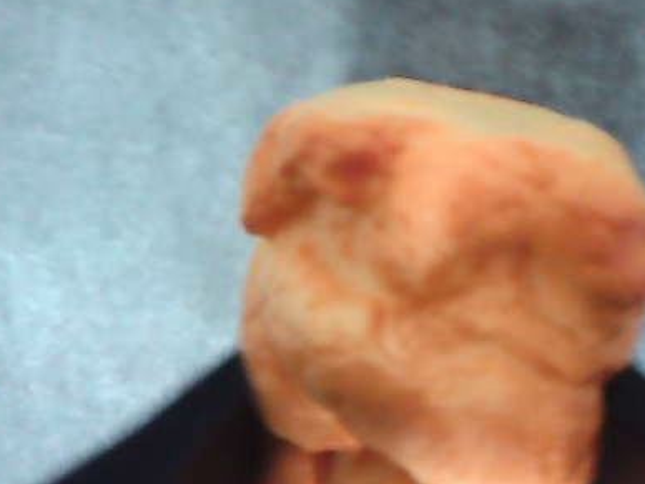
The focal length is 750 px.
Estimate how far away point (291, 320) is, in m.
0.08
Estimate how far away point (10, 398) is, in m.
0.16
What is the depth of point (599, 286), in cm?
7.8
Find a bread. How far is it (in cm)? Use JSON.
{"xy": [439, 318], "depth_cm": 7.9}
